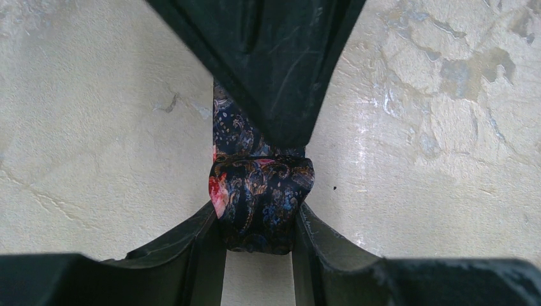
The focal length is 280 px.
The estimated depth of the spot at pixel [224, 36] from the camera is 6.6 cm.
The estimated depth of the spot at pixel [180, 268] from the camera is 6.7 cm.
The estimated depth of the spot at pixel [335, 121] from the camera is 16.3 cm.
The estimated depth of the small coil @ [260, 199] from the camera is 11.5 cm.
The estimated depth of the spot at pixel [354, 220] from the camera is 16.1 cm.
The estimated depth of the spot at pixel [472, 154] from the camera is 16.5 cm.
